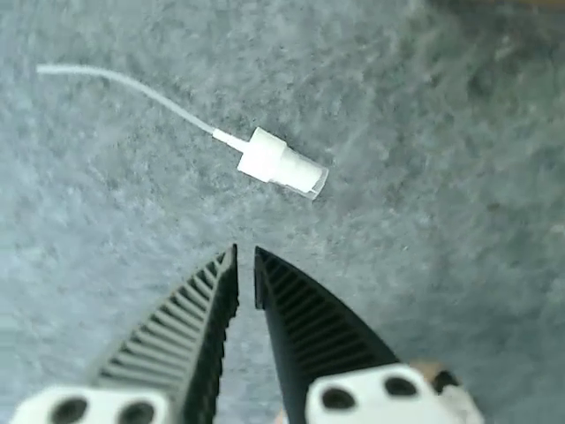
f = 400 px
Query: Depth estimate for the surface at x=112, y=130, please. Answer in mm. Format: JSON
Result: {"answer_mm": 197}
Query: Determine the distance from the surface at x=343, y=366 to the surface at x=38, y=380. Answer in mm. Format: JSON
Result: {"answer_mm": 240}
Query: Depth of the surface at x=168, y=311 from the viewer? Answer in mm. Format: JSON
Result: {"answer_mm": 103}
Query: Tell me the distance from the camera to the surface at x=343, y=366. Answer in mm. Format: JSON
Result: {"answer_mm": 88}
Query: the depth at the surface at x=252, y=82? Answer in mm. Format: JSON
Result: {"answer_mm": 187}
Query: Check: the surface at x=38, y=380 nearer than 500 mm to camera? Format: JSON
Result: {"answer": true}
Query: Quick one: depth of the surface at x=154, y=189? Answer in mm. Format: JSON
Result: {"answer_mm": 205}
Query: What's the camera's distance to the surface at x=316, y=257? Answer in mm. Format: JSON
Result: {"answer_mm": 211}
